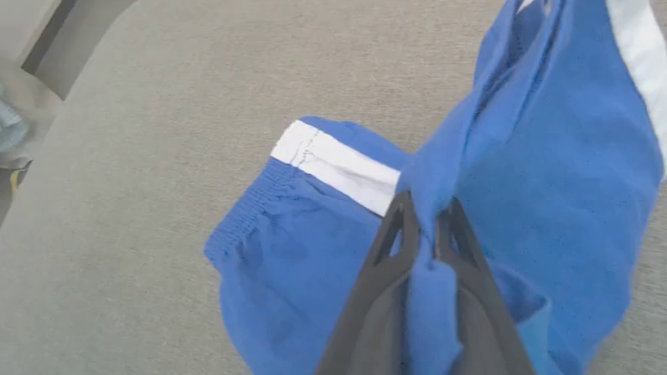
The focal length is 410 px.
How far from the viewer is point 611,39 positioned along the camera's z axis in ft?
0.35

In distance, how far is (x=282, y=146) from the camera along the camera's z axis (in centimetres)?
23.1

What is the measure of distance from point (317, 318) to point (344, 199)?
5.5cm

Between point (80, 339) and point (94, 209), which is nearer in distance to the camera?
point (80, 339)

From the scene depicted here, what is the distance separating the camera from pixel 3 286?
504mm

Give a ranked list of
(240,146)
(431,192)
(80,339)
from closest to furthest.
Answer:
1. (431,192)
2. (240,146)
3. (80,339)

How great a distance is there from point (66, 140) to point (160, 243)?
10.54 inches

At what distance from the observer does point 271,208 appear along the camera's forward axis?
0.724 ft

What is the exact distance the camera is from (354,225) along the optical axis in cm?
19.7

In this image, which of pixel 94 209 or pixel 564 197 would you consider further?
pixel 94 209

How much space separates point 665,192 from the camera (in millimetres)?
160

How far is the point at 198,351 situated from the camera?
29.4 centimetres

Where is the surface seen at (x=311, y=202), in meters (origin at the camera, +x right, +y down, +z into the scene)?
(-0.010, 0.008, 0.212)

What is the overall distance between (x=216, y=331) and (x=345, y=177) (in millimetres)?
148

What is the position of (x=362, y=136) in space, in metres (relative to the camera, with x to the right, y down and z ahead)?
(0.016, -0.026, 0.216)

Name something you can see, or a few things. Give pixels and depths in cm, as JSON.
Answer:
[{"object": "garment", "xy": [545, 151], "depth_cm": 11.5}]

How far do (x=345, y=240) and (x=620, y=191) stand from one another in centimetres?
11.8

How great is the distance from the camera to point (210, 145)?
1.163 feet
